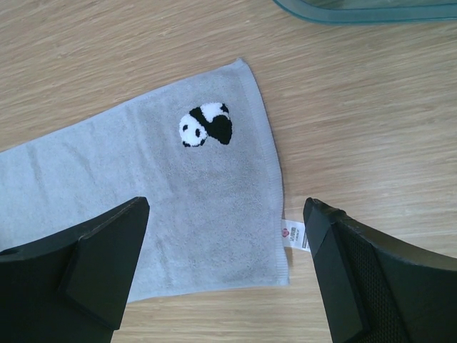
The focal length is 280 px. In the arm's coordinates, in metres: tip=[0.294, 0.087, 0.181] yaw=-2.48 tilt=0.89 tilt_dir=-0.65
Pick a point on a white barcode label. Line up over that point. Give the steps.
White barcode label: at (294, 237)
Spot straight below the gripper: (273, 183)
Error right in the image ≈ 0.023 m
Error up in the image ≈ -0.060 m
Image right, in the arm's axes = (cos(yaw), sin(yaw)) = (cos(-2.48), sin(-2.48)) = (-0.789, -0.614)
Image up, in the arm's axes = (-sin(yaw), cos(yaw)) = (0.614, -0.789)
Move = error right · image right + error up · image up = 0.023 · (-0.789, -0.614) + (-0.060) · (0.614, -0.789) = (-0.055, 0.033) m
Goal = tip + move = (0.294, 0.087) + (-0.055, 0.033) = (0.239, 0.120) m
Distance to move = √((-0.055)² + 0.033²) = 0.064 m
Lined up before moving (within 0.02 m)? 0.064 ≥ 0.02, so no
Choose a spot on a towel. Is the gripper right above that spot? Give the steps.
Towel: at (188, 146)
Spot straight below the gripper: (273, 183)
Error right in the image ≈ -0.101 m
Error up in the image ≈ 0.042 m
Image right, in the arm's axes = (cos(yaw), sin(yaw)) = (cos(-2.48), sin(-2.48)) = (-0.789, -0.614)
Image up, in the arm's axes = (-sin(yaw), cos(yaw)) = (0.614, -0.789)
Move = error right · image right + error up · image up = -0.101 · (-0.789, -0.614) + 0.042 · (0.614, -0.789) = (0.105, 0.029) m
Goal = tip + move = (0.294, 0.087) + (0.105, 0.029) = (0.399, 0.116) m
Distance to move = √(0.105² + 0.029²) = 0.109 m
Lined up (within 0.02 m)? 0.109 ≥ 0.02, so no
